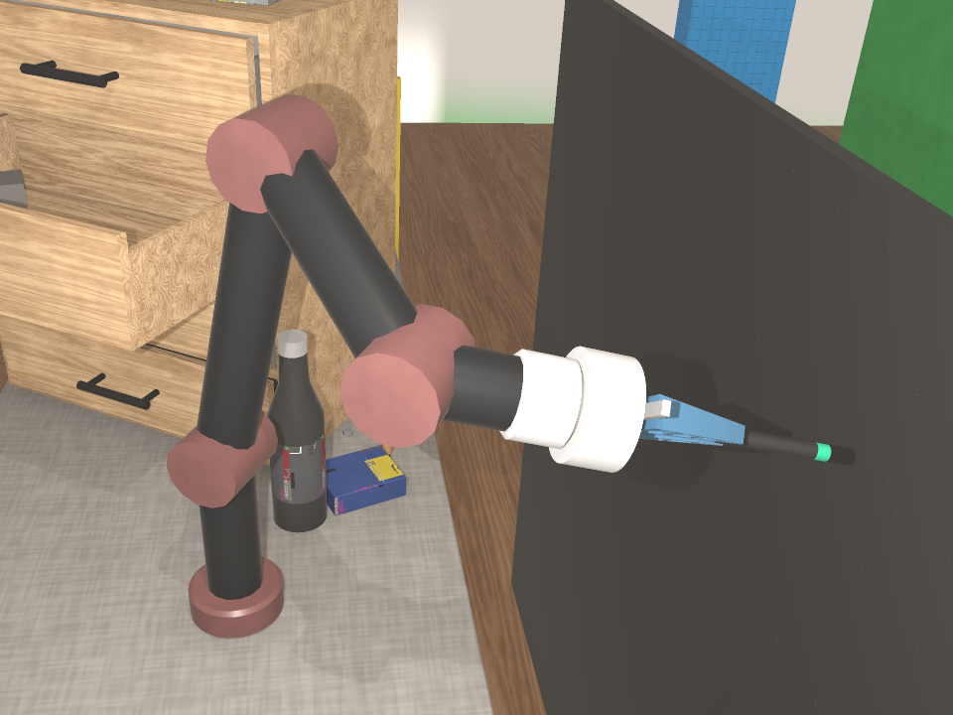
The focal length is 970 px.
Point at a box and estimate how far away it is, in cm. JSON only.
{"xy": [362, 480], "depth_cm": 111.4}
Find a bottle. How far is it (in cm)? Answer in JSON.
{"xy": [297, 441], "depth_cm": 101.0}
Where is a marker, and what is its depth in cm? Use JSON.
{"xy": [784, 446], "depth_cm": 70.2}
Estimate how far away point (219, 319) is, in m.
0.773
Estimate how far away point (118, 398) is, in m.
1.156
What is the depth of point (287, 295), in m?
1.057
